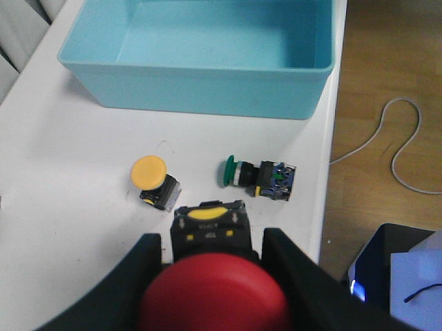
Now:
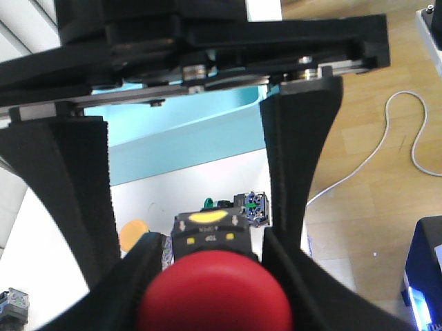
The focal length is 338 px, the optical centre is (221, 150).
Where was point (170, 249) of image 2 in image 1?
[177, 197]
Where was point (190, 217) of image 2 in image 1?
moved
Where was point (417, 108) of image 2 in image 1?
[412, 119]
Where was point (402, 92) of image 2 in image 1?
[404, 100]
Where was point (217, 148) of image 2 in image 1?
[254, 105]
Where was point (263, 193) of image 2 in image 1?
[294, 168]
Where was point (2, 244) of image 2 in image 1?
out of view
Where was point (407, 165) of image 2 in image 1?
[384, 170]
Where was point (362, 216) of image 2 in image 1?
[329, 205]
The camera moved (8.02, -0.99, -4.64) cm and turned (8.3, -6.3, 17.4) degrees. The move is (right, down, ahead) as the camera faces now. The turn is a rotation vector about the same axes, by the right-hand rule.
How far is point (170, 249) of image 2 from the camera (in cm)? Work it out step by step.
Same point in image 1: (177, 197)
Lens distortion: small
Corrected for the turn = (177, 197) rotated by (-8.3, 6.3, -17.4) degrees = (237, 253)
Disparity in x = 237 - 170 = 67 px
Pixels from centre = 237 - 221 = 16 px
Depth = (focal length * move right - pixels from centre * move ahead) / disparity = (338 * 8.02 - 16 * (-4.64)) / 67 = (2710.76 - (-74.24)) / 67 = 2785 / 67 = 41.6 cm
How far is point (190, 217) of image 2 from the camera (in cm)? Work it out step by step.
Same point in image 1: it moved, so can't triangulate
Depth: about 11.2 cm
